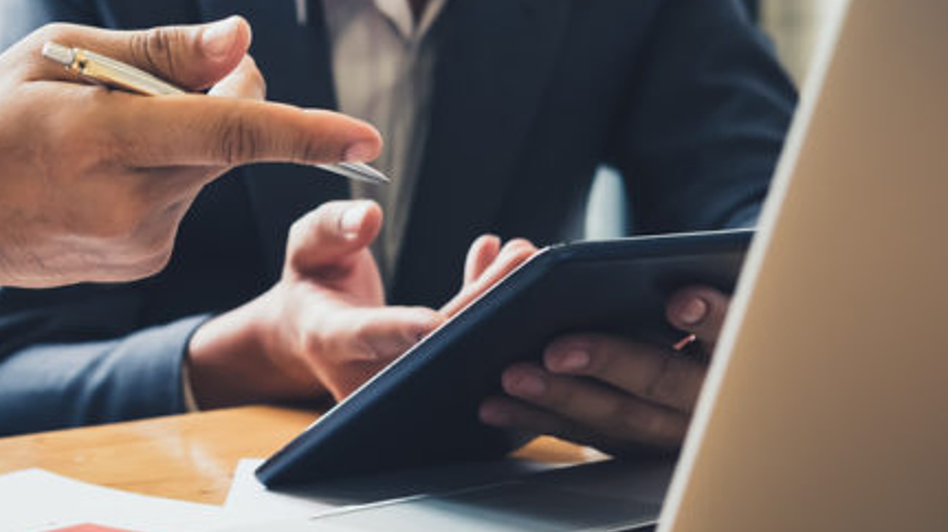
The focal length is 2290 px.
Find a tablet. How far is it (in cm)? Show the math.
Location: (493, 344)
Endpoints: (269, 484), (748, 229)
Apparent span = √((748 − 269)² + (484 − 229)²) = 543 px
Physical span ≈ 21.8 cm
Distance = focal length × physical span / apparent span = 2290 × 21.8 / 543 = 91.9 cm
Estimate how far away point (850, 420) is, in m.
0.68
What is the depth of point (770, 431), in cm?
65.7
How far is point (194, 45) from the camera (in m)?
0.90
